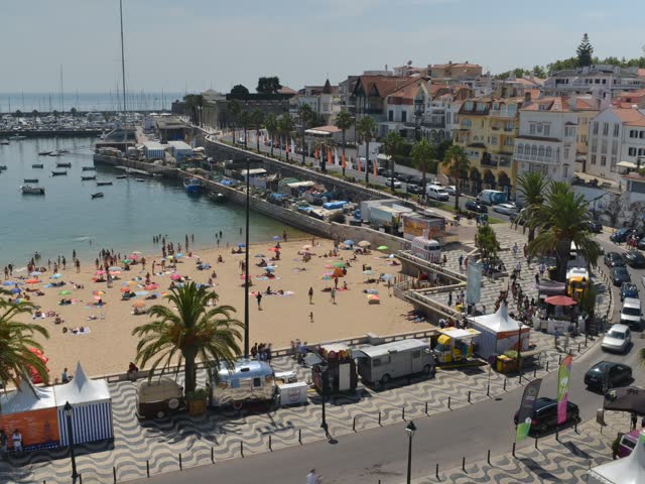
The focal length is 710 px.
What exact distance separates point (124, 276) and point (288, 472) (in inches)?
1458

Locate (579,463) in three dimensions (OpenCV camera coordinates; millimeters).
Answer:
(8204, 7048, 22390)

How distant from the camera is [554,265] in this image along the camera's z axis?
153 feet

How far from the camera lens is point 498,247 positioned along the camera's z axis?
45.9 metres

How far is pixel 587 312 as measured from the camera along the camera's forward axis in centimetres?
3610

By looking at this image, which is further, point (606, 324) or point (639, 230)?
point (639, 230)

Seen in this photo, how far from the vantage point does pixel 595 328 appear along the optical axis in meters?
34.9

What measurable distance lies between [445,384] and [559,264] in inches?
644

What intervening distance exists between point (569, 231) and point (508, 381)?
15039 mm

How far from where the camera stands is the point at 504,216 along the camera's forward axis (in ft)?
205

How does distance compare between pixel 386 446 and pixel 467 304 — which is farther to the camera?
pixel 467 304

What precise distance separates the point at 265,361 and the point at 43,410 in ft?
32.5

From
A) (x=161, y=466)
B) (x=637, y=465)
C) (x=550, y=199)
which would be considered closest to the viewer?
(x=637, y=465)

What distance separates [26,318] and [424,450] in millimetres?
31454

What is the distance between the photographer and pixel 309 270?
2232 inches

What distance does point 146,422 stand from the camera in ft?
84.0

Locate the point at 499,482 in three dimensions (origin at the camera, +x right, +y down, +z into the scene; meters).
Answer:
(5.32, 7.22, 21.18)

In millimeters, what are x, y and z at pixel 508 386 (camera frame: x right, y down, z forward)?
(7494, 5829, 28395)

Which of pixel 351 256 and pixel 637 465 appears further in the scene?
pixel 351 256

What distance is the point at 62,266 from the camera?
197ft

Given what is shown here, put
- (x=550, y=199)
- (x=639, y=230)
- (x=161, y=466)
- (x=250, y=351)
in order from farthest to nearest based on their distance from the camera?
(x=639, y=230) > (x=550, y=199) > (x=250, y=351) > (x=161, y=466)

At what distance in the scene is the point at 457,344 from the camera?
102ft

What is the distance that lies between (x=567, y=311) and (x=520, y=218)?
51.1 feet
